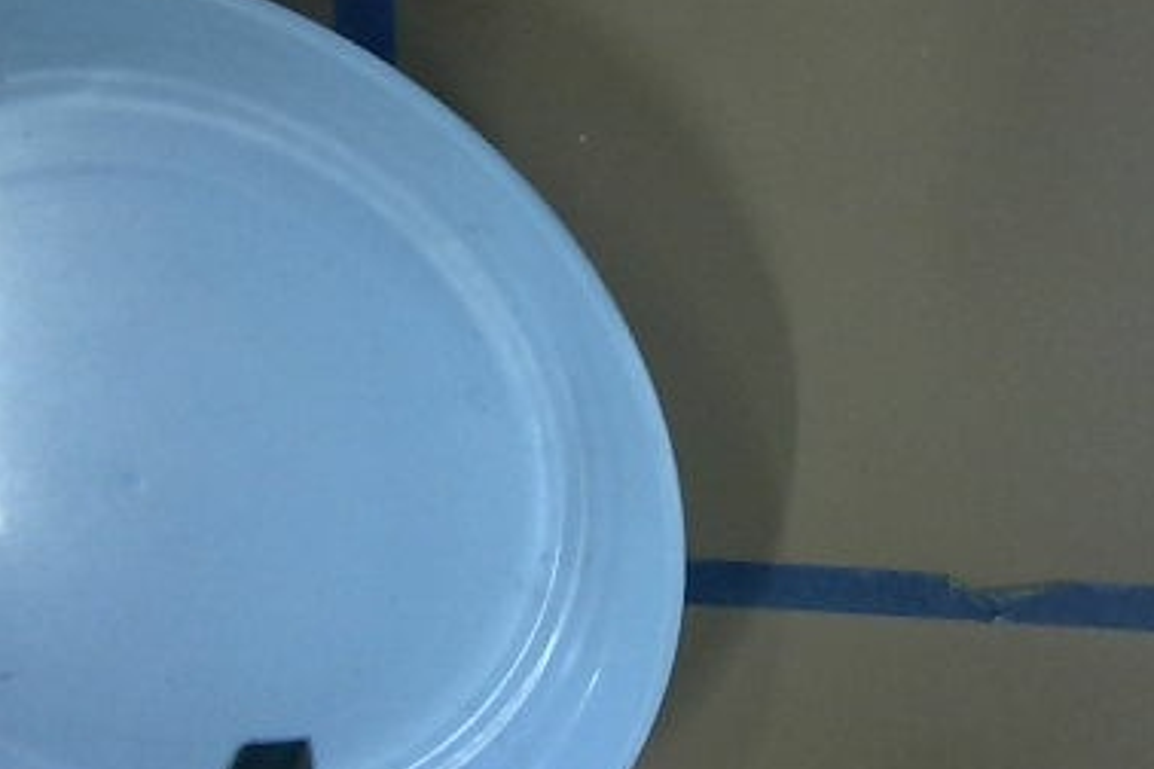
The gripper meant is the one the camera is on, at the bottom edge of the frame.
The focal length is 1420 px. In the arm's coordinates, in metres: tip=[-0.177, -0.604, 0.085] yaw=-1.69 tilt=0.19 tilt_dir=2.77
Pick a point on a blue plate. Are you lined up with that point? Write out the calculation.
Blue plate: pixel (145, 404)
Going straight down, the gripper lands at: (727, 428)
Offset right in the picture ≈ -0.102 m
Offset up in the picture ≈ 0.006 m
Picture right, in the arm's axes = (cos(yaw), sin(yaw)) = (cos(-1.69), sin(-1.69)) = (-0.119, -0.993)
Picture up, in the arm's axes = (-sin(yaw), cos(yaw)) = (0.993, -0.119)
Move = offset right * picture right + offset up * picture up = -0.102 * (-0.119, -0.993) + 0.006 * (0.993, -0.119) = (0.018, 0.101) m
New position = tip + move = (-0.177, -0.604) + (0.018, 0.101) = (-0.159, -0.503) m
Distance to move = sqrt(0.018^2 + 0.101^2) = 0.103 m
Lined up (within 0.02 m)? 0.103 >= 0.02, so no
